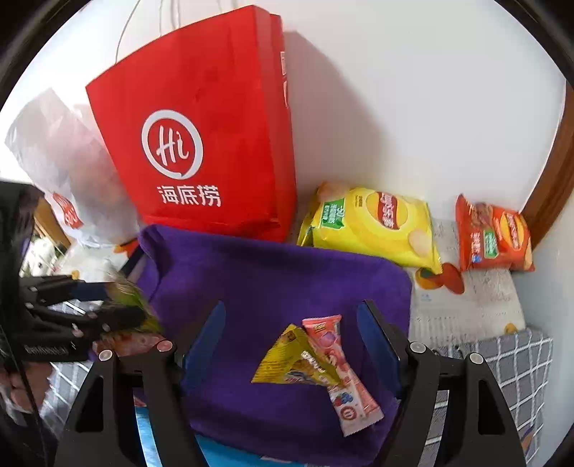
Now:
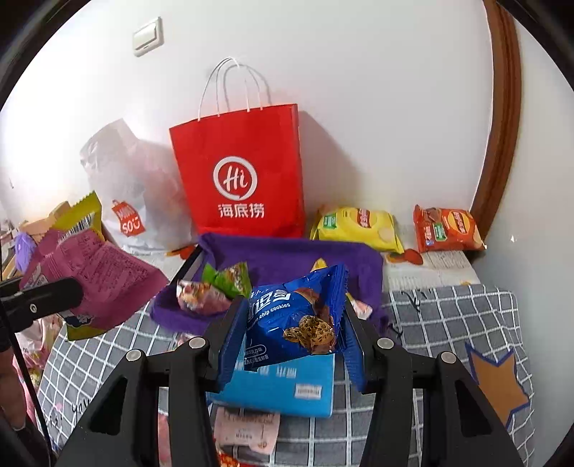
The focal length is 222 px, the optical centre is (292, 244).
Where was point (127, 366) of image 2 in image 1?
on the gripper
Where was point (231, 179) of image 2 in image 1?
[166, 146]
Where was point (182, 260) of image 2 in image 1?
[127, 261]
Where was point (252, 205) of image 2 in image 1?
[201, 187]
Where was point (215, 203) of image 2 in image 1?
[153, 183]
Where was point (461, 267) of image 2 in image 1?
[507, 298]
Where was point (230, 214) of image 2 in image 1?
[175, 200]
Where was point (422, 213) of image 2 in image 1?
[469, 209]
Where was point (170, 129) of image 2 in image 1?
[87, 87]
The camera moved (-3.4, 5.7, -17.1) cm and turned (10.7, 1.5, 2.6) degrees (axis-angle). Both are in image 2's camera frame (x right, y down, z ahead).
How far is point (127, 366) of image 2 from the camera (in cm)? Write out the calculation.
Match in image 1: it moves with the camera, so can't triangulate
Depth: about 5.5 cm
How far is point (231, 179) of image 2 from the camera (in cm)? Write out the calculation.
Match in image 1: (166, 146)
Lens distortion: too large to triangulate
Depth: about 37.2 cm
